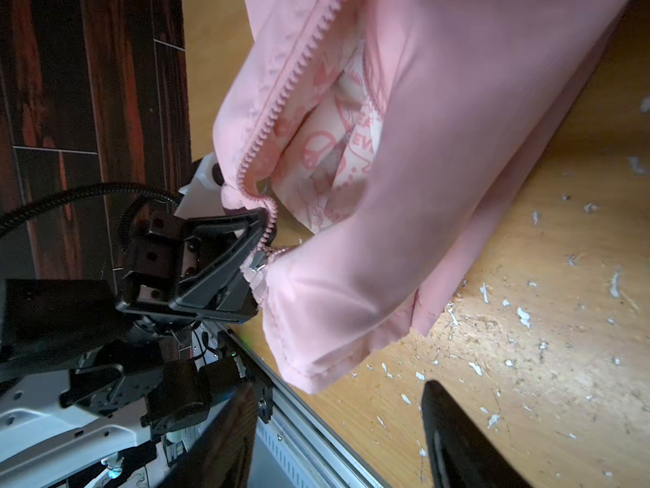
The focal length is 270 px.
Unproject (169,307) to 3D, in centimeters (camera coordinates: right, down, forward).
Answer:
(-11.1, 4.2, 20.0)

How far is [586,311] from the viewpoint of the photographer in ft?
0.467

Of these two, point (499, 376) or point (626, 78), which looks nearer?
point (626, 78)

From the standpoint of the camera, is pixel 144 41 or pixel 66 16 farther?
pixel 144 41

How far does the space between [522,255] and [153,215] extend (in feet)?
0.832

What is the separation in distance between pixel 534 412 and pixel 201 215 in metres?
0.285

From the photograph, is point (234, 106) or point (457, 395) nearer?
point (234, 106)

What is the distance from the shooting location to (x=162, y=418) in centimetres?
36.8

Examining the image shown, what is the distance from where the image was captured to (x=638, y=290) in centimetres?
12.7

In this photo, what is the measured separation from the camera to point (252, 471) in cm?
51.1

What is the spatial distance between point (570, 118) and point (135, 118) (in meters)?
0.726

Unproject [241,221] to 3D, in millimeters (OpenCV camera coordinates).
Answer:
(-59, -15, 197)

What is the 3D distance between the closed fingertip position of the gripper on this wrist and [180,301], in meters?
0.142

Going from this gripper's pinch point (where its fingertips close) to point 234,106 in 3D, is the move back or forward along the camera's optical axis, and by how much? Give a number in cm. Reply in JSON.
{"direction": "forward", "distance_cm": 5.3}

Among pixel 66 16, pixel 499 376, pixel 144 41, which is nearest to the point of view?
pixel 499 376

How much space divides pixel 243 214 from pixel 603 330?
0.220 m

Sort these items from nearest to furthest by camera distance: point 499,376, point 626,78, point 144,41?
point 626,78 < point 499,376 < point 144,41

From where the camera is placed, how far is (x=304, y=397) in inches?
14.38

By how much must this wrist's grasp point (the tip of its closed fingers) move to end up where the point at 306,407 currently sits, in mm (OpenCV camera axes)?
(-27, 154, 272)

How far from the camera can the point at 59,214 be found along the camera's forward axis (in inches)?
21.40

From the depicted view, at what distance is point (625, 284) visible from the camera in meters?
0.130

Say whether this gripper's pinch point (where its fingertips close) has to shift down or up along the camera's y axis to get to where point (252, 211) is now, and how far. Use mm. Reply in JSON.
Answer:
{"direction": "up", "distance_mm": 71}

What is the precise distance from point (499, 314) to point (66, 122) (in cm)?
74.0

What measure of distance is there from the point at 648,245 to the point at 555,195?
4.3 cm

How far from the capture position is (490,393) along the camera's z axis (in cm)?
18.5

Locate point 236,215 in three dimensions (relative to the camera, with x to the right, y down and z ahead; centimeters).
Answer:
(-6.3, -1.9, 19.9)

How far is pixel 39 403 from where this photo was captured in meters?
0.249
